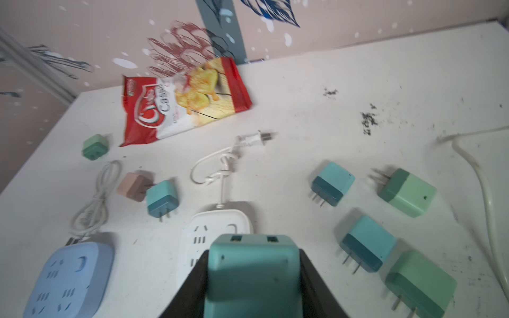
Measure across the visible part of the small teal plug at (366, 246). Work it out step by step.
True size ≈ 4.8 cm
Edges: (355, 261), (382, 227)
Size in the image = √((382 - 355)² + (261 - 227)²) = 43 px
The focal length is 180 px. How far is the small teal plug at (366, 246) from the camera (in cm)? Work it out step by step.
Depth = focal length × true size / size in the image = 180 × 4.8 / 43 = 20.1 cm
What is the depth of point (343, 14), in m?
0.40
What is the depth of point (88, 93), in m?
0.59
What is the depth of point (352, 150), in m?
0.29
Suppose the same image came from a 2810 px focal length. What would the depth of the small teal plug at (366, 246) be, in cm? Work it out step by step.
Depth = focal length × true size / size in the image = 2810 × 4.8 / 43 = 313.7 cm
